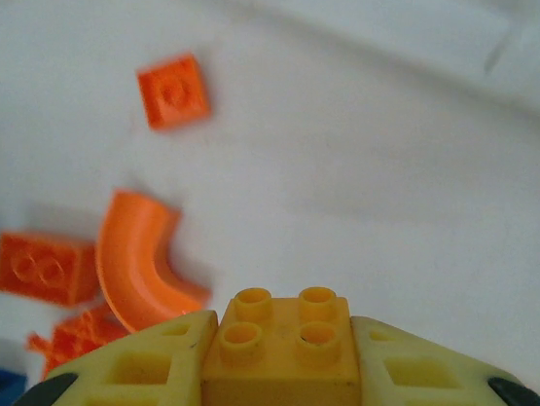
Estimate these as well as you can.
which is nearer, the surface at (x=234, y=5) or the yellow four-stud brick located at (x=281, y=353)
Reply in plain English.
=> When the surface at (x=234, y=5) and the yellow four-stud brick located at (x=281, y=353) are compared by distance to the camera, the closer is the yellow four-stud brick located at (x=281, y=353).
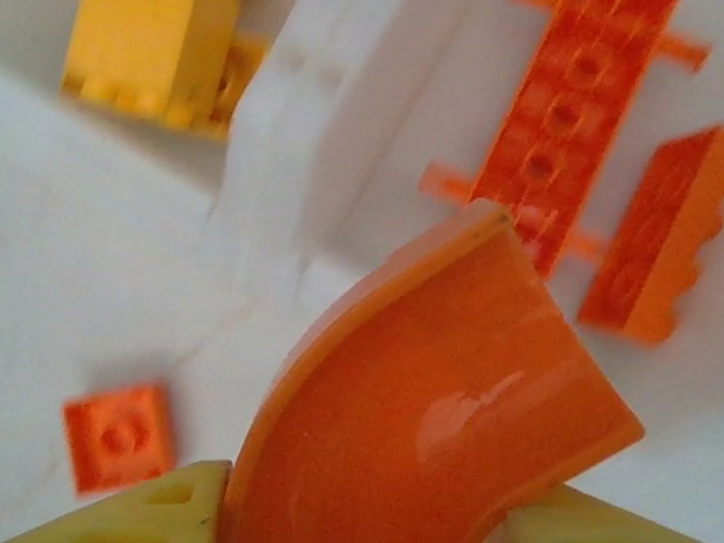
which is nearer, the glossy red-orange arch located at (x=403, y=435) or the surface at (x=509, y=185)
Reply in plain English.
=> When the glossy red-orange arch located at (x=403, y=435) and the surface at (x=509, y=185) are compared by distance to the camera, the closer is the glossy red-orange arch located at (x=403, y=435).
